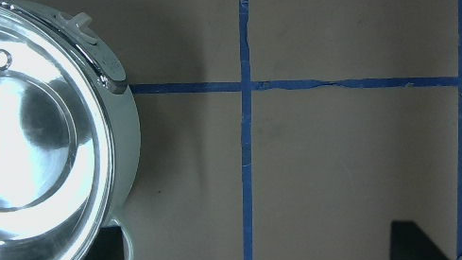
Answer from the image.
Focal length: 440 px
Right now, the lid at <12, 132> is 12.9 inches from the gripper tips.
